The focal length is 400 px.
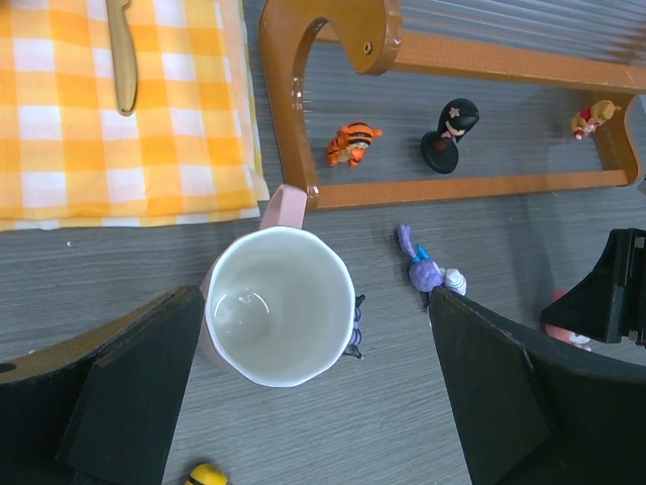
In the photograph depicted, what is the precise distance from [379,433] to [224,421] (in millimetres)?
128

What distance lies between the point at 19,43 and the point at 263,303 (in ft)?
0.835

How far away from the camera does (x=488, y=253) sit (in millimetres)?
423

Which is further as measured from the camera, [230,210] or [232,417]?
[230,210]

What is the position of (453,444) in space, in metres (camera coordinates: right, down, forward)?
(0.116, 0.179, 0.352)

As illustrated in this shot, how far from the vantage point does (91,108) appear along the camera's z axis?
29.1 centimetres

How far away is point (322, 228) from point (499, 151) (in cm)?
25.4

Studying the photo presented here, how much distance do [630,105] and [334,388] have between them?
21.07 inches

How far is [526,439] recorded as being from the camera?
80 millimetres

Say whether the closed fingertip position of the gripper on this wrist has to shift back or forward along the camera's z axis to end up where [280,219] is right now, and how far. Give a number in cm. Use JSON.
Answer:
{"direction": "forward", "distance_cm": 8.4}

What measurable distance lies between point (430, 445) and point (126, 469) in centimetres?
31.2

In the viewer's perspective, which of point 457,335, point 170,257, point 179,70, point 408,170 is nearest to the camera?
point 457,335

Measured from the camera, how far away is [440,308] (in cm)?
13.5

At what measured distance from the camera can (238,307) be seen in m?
0.297

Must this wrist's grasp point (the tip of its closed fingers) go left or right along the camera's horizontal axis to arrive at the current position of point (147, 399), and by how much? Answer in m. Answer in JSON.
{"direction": "left", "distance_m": 0.042}

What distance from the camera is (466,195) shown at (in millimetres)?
399

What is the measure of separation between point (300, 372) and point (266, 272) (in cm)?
9.0

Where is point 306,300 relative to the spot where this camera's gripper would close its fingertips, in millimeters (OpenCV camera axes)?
(-8, 18, 105)

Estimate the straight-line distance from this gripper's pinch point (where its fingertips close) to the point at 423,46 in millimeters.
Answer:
162

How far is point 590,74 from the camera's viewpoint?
11.57 inches

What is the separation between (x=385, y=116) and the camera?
40.3 cm

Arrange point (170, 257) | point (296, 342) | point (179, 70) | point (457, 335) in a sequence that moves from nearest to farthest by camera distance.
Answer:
point (457, 335), point (296, 342), point (170, 257), point (179, 70)

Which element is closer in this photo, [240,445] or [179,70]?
[240,445]

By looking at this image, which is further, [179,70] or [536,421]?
[179,70]

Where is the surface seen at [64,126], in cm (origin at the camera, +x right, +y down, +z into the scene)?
(-18.5, -8.4, 27.9)

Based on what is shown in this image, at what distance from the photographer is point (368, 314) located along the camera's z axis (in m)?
0.349

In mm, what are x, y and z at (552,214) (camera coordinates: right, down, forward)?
(281, -37, 483)
